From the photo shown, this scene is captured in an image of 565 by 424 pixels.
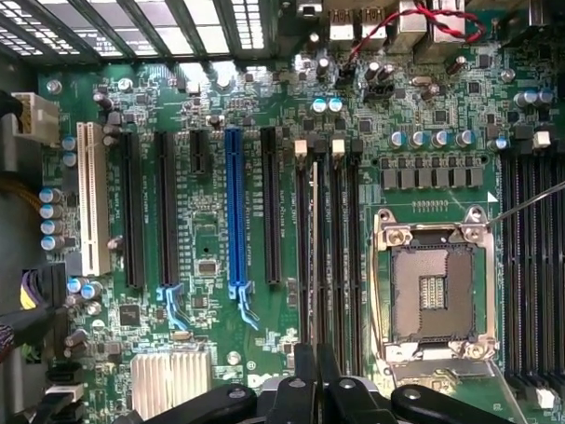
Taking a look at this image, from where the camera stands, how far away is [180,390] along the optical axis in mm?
213

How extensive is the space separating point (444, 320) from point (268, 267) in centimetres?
11.1

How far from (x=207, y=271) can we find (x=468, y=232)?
15.7 centimetres

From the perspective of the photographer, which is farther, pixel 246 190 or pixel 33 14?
pixel 246 190

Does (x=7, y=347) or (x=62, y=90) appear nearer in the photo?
(x=7, y=347)

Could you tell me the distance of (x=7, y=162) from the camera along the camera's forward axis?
203 millimetres

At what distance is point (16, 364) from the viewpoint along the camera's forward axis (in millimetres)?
205

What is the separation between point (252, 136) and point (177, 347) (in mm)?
135

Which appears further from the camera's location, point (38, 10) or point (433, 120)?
point (433, 120)

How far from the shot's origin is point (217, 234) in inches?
8.67

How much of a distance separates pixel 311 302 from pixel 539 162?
159 millimetres

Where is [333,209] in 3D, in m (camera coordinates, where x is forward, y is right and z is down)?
(0.218, 0.030, -0.002)

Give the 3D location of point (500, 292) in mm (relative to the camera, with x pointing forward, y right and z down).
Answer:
(221, 134, 49)

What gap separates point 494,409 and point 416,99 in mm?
197

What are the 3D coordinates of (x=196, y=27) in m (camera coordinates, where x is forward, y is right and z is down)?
(0.185, -0.043, -0.093)

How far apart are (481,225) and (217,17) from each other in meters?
0.185

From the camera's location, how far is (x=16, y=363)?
0.205 metres

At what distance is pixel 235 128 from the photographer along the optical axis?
0.693ft

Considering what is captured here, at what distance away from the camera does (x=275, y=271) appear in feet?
0.701

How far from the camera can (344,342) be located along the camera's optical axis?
0.715 ft

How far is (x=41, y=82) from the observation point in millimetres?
219
